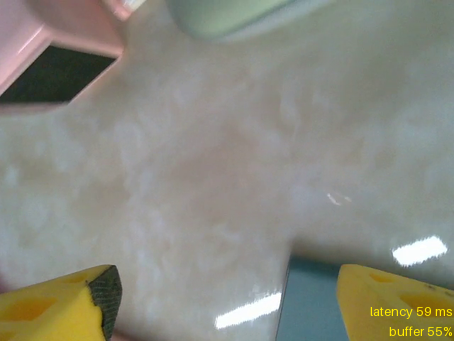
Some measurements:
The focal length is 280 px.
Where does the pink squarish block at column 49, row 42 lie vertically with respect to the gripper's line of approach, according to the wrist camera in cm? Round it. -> 7 cm up
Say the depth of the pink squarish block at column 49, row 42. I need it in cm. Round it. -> 10 cm
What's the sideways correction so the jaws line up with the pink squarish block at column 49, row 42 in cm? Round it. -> 7 cm left
